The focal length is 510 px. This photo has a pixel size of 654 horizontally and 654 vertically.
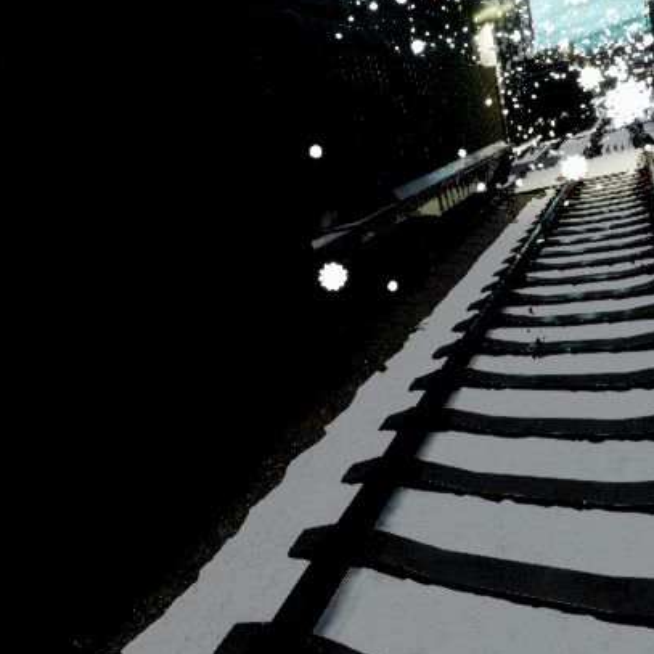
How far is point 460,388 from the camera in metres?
5.04

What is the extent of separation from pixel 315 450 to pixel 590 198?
1105cm

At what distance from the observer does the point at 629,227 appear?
9.02m

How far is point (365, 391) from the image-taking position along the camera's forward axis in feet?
19.4

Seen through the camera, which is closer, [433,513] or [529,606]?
[529,606]

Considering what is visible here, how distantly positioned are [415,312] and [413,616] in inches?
217

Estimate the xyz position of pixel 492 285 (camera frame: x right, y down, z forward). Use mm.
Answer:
(2534, -645, 7665)

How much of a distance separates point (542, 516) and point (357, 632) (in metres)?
1.33

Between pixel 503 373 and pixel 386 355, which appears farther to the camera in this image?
pixel 386 355

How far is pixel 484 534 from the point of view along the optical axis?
327 centimetres

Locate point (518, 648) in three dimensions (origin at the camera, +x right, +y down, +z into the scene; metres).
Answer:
(0.94, 1.55, 2.53)

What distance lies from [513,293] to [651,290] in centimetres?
163

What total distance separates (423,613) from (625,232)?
807 centimetres

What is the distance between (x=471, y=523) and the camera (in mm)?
3368

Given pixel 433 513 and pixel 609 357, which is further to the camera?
pixel 609 357

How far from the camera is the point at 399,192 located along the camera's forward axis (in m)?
9.07

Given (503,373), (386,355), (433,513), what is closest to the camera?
(433,513)

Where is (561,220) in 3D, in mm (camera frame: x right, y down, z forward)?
(5181, -2341, 10935)

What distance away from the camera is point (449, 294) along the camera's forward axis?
8489 mm

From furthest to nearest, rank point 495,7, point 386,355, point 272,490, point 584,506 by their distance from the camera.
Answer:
point 495,7 → point 386,355 → point 272,490 → point 584,506

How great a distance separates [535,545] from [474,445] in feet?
3.68

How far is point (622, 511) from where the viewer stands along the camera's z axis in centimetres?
307

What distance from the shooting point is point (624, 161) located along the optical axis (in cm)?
1663
